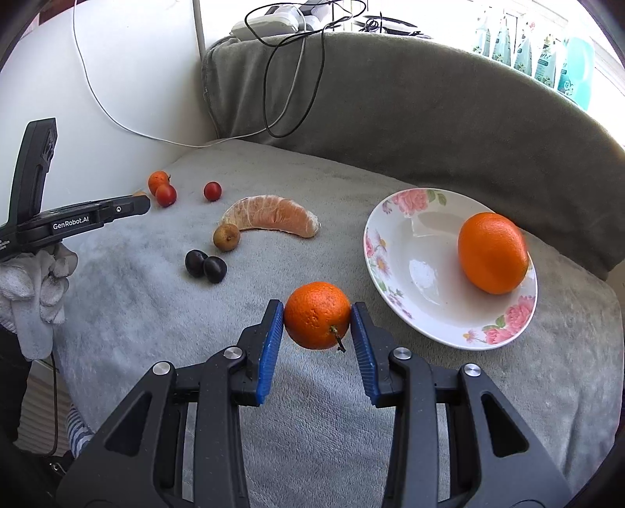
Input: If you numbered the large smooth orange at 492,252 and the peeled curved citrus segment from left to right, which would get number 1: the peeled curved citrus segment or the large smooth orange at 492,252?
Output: the peeled curved citrus segment
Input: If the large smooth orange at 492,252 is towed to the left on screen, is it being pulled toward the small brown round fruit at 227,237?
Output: yes
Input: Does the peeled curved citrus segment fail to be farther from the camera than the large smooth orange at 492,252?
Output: no
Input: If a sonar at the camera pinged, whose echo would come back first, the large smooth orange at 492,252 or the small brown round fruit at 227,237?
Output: the large smooth orange
